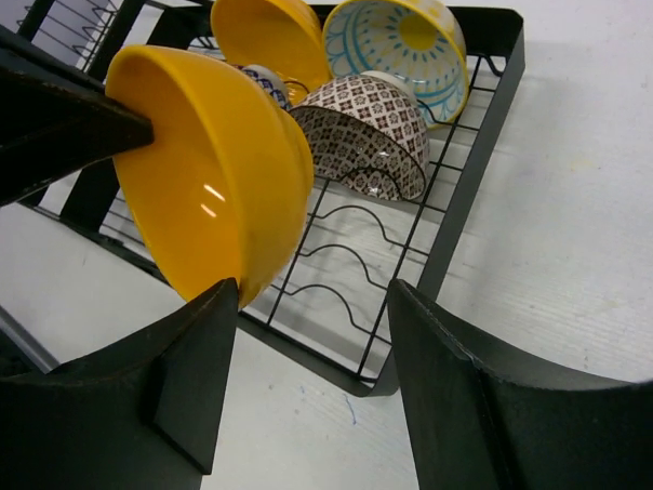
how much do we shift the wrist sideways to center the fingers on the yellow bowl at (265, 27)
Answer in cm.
Left 4.6 centimetres

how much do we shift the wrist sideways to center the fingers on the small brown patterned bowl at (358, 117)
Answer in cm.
Right 2.7 centimetres

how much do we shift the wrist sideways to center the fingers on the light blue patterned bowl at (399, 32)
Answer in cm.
Right 6.9 centimetres

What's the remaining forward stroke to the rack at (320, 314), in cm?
10.1 centimetres

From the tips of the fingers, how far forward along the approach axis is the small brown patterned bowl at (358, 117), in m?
0.140 metres

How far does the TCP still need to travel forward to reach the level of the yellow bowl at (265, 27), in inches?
12.6 inches

